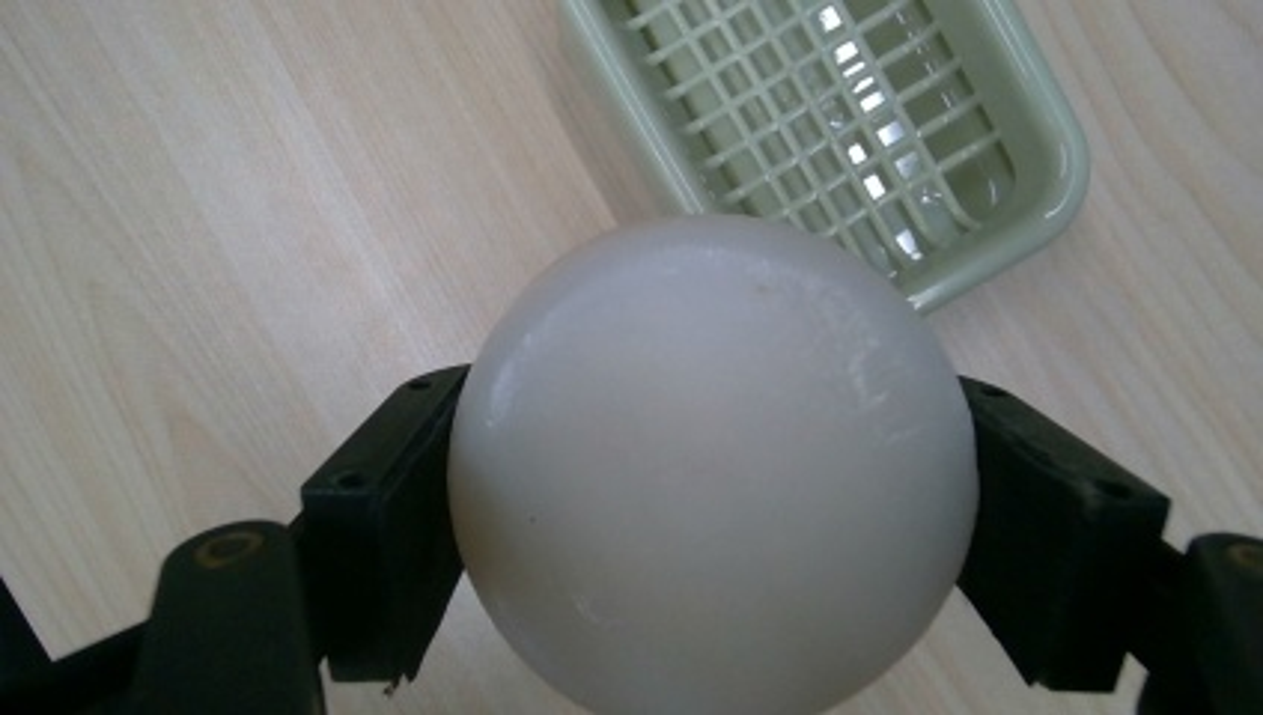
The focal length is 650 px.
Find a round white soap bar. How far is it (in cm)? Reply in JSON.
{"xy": [713, 484], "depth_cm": 7.0}
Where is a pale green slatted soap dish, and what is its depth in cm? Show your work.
Pixel: (862, 120)
Opposite edges: (641, 156), (1085, 156)
Size in the image = 1085 − 641 = 444 px
True size ≈ 9.6 cm
Distance from the camera = focal length × true size / size in the image = 650 × 9.6 / 444 = 14.1 cm
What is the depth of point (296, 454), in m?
0.181
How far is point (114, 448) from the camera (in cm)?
18.3
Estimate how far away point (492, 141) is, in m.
0.175
